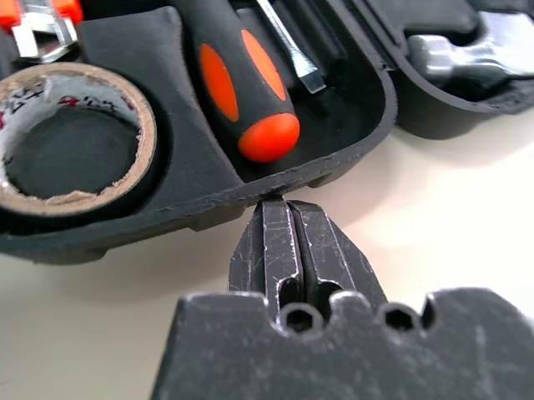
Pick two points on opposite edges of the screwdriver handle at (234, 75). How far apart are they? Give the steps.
True span ≈ 2.5 cm
Opposite edges: (205, 90), (269, 58)
Apparent span = √((269 − 205)² + (90 − 58)²) = 72 px
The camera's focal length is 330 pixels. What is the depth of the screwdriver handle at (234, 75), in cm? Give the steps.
Depth = focal length × true span ÷ apparent span = 330 × 2.5 ÷ 72 = 11.5 cm
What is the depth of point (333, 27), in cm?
13.7
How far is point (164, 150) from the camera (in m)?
0.103
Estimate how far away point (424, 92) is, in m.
0.127
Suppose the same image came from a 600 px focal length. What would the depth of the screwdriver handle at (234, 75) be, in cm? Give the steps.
Depth = focal length × true span ÷ apparent span = 600 × 2.5 ÷ 72 = 20.8 cm
